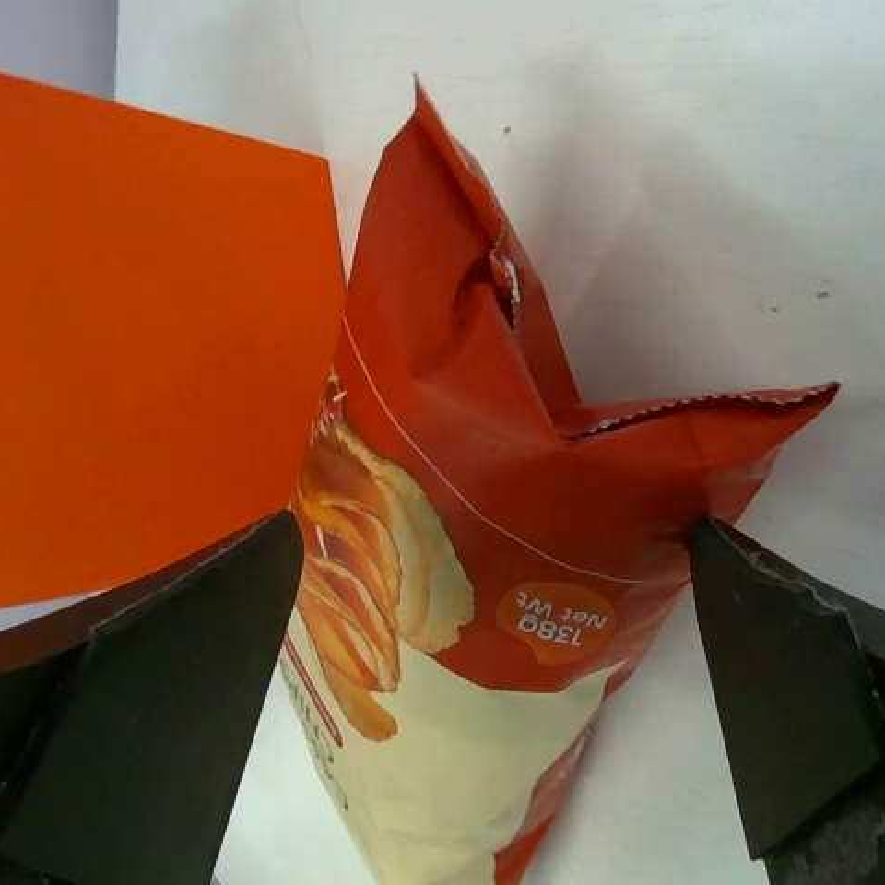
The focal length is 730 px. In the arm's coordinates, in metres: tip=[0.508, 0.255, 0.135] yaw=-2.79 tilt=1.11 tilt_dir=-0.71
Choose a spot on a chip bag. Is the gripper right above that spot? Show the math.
Chip bag: pixel (495, 524)
Where the gripper would land: (506, 532)
Offset right in the image: about -0.002 m
Offset up in the image: about 0.002 m
Image right, in the arm's axes = (cos(yaw), sin(yaw)) = (cos(-2.79), sin(-2.79)) = (-0.939, -0.344)
Image up, in the arm's axes = (-sin(yaw), cos(yaw)) = (0.344, -0.939)
Move = offset right * image right + offset up * image up = -0.002 * (-0.939, -0.344) + 0.002 * (0.344, -0.939) = (0.003, -0.001) m
Goal = tip + move = (0.508, 0.255) + (0.003, -0.001) = (0.511, 0.254) m
Distance to move = sqrt(0.003^2 + (-0.001)^2) = 0.003 m
Lined up (within 0.02 m)? 0.003 < 0.02, so yes
